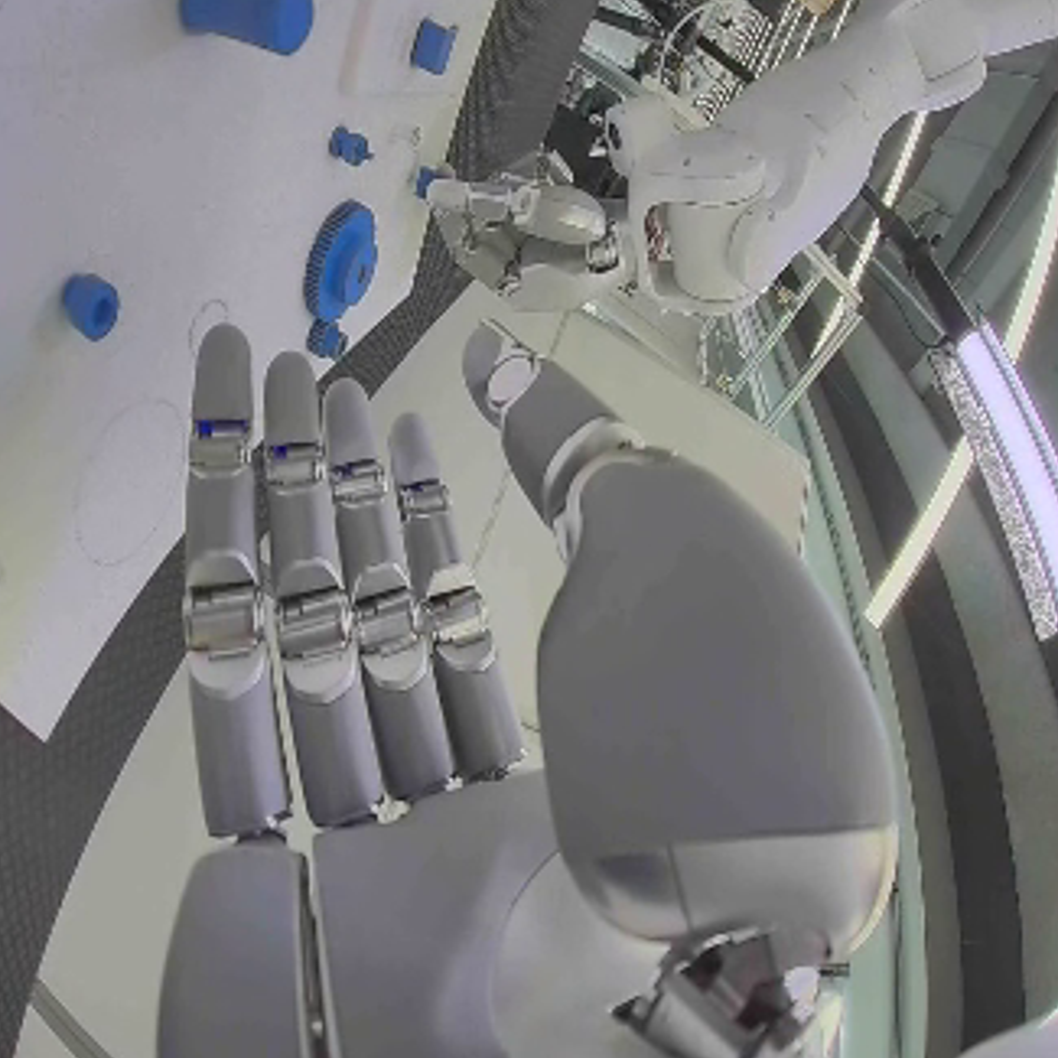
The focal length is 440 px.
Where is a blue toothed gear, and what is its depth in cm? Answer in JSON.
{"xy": [343, 255], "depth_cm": 22.4}
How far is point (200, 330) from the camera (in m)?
0.152
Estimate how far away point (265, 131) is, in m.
0.131
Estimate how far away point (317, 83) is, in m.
0.142
